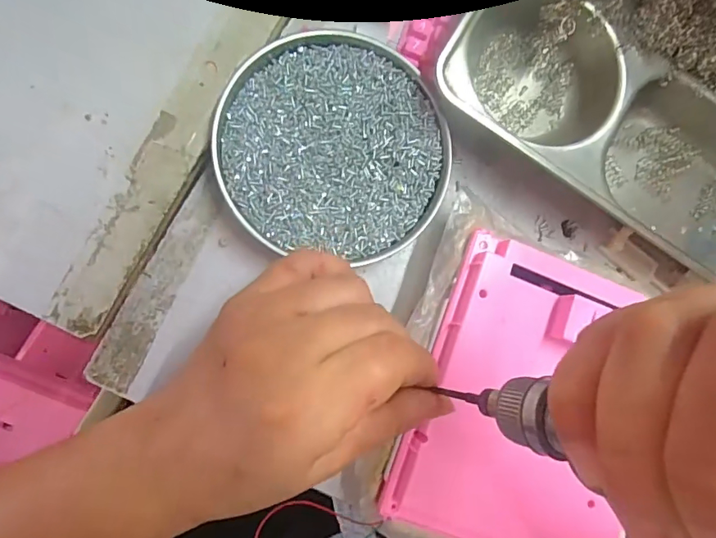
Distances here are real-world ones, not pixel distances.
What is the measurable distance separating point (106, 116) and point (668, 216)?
36.5 cm

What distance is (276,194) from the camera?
279 millimetres

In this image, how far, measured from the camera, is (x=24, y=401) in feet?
1.78

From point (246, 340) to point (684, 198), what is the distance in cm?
32.5

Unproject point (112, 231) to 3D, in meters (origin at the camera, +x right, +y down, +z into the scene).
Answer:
(-0.136, -0.021, 0.271)

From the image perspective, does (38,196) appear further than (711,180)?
No

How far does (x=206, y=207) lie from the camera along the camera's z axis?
292 mm

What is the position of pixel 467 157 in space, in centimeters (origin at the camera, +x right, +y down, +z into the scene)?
(7.2, -7.4, 32.2)

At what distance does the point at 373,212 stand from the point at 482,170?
8.5 cm

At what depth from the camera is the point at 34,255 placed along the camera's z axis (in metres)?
0.26

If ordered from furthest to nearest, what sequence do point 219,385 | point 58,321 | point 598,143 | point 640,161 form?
point 640,161, point 598,143, point 58,321, point 219,385

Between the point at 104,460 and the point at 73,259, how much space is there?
0.403 ft

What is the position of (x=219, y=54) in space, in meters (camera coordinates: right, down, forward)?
(-0.081, -0.126, 0.286)

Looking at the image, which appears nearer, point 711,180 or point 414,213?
point 414,213

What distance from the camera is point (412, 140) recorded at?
0.29 m

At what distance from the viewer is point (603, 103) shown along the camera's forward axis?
308mm

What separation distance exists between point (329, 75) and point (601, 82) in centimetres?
17.2

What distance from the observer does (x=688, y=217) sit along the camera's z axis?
0.34m

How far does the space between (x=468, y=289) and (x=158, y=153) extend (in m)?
0.19

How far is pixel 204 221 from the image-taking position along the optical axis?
291 mm

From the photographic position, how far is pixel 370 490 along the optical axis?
26.2 cm

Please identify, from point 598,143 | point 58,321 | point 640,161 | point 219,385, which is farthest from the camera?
point 640,161
